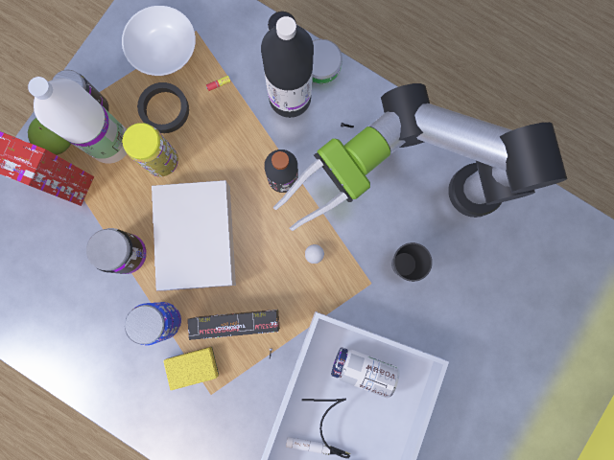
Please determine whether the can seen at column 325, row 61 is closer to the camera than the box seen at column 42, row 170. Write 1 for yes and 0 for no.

0

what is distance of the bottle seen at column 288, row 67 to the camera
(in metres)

~0.912 meters

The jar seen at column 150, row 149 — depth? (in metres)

~0.984 meters

